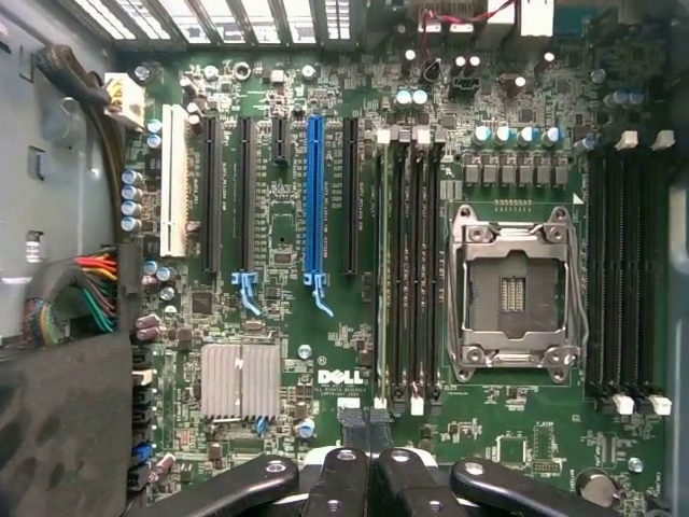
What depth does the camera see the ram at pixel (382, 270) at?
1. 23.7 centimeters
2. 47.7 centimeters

1

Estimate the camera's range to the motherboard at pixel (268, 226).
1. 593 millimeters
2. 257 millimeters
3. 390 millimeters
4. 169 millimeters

2

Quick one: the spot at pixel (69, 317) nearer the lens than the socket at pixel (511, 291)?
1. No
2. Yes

2

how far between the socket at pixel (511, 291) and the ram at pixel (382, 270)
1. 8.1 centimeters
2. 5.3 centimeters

1

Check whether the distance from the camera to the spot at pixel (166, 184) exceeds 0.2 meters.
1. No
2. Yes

2

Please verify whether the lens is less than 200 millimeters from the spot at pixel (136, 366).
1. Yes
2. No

2

